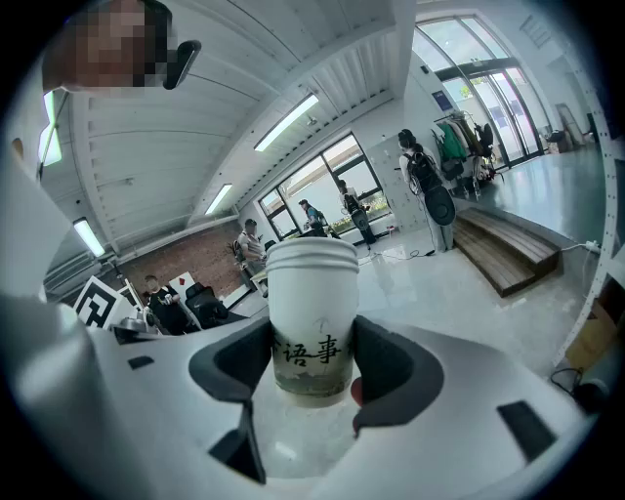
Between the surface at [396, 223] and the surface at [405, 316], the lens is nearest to the surface at [405, 316].
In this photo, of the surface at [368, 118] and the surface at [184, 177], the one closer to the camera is the surface at [184, 177].
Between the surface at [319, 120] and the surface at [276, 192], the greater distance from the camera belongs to the surface at [276, 192].
